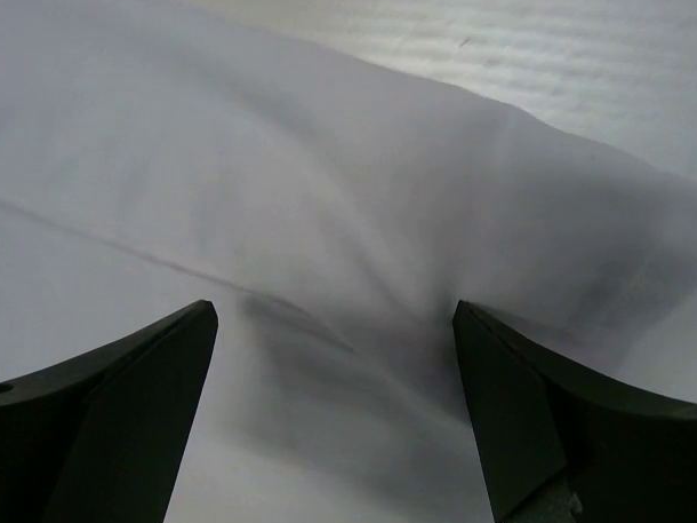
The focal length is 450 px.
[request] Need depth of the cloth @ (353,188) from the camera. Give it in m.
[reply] 0.150m.
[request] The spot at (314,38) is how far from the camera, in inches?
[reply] 5.6in.
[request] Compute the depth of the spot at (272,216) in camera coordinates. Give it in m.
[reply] 0.162m.
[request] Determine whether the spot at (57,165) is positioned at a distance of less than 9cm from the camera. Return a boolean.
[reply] False
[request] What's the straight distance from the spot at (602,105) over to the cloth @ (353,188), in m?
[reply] 0.077m.
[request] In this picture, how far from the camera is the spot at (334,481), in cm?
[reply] 18.1cm.
